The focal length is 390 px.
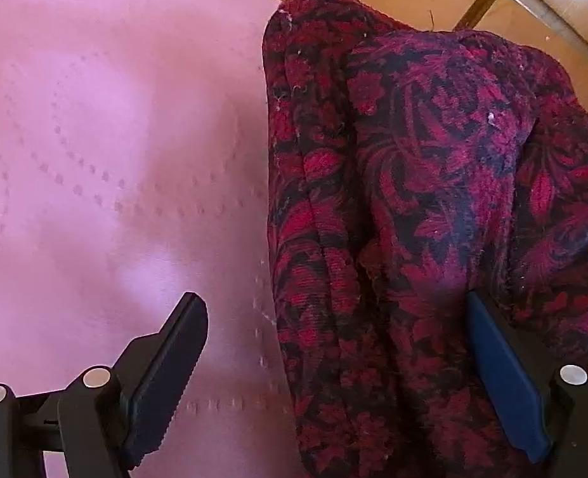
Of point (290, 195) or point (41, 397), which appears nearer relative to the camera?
point (41, 397)

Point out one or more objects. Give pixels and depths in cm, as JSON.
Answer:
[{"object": "pink cloth", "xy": [15, 124], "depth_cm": 15.4}]

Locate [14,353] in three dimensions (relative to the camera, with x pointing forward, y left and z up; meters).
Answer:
(0.112, 0.102, -0.044)

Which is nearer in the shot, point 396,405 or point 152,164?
point 396,405

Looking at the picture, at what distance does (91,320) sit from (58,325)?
0.046 feet

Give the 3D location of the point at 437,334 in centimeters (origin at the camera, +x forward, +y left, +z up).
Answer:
(10.6, -4.1, -2.8)

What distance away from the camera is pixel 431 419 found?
0.318 ft

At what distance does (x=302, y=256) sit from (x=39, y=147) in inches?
5.41

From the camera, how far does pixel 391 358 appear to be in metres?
0.111

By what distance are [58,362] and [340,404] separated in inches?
3.91

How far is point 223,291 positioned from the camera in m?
0.162

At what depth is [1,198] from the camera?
135 mm

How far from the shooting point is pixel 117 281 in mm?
144

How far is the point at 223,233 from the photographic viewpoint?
0.176 metres

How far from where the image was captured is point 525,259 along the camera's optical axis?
0.372ft

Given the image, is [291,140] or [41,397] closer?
[41,397]

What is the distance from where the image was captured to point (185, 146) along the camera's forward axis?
194mm

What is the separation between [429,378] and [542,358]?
0.034 metres
